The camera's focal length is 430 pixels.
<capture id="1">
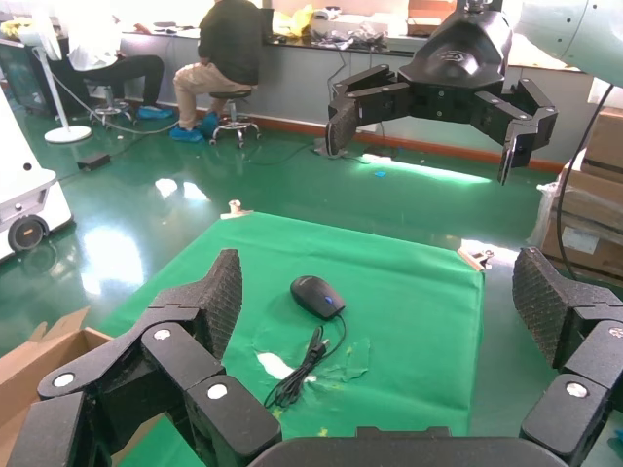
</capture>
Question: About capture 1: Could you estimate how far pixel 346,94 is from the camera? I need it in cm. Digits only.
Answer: 31.9

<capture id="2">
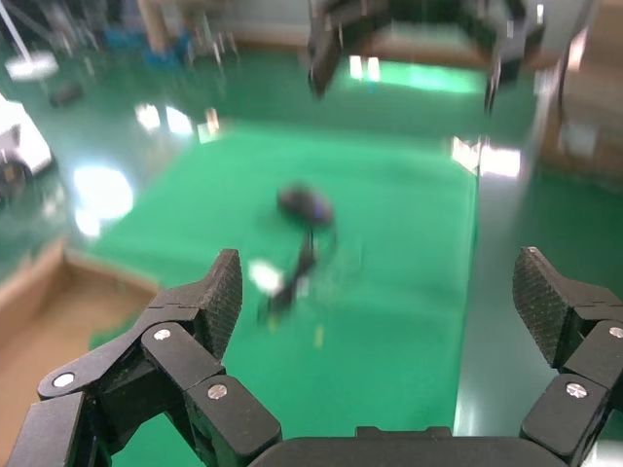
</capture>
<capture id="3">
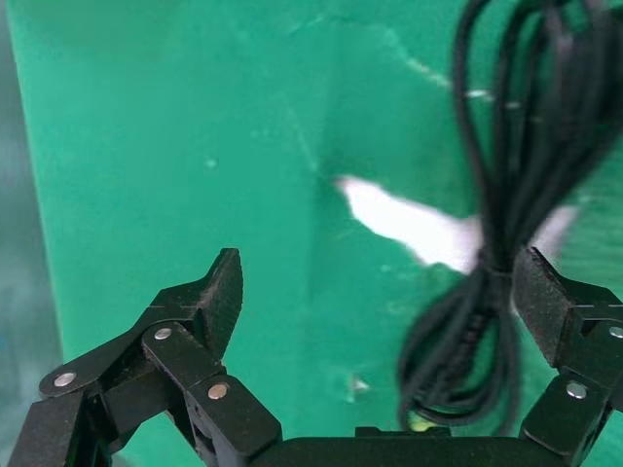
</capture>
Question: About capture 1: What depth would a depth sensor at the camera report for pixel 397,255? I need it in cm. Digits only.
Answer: 87.3

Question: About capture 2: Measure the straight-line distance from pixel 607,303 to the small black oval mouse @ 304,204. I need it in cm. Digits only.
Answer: 55.3

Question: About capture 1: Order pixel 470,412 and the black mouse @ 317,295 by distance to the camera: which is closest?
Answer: pixel 470,412

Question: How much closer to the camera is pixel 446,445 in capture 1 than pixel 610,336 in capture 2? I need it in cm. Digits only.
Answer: 2.5

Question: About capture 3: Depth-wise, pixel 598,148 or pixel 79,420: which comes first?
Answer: pixel 79,420

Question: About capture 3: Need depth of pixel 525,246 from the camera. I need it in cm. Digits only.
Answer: 14.5

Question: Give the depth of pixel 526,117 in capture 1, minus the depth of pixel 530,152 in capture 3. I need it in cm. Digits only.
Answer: 11.8

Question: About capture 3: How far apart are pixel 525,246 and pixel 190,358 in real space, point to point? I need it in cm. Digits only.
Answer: 11.6

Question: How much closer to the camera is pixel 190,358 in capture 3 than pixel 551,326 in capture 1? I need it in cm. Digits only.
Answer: 2.1

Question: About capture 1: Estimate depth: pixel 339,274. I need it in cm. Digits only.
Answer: 82.2

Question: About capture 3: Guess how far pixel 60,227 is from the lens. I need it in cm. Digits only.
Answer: 32.4

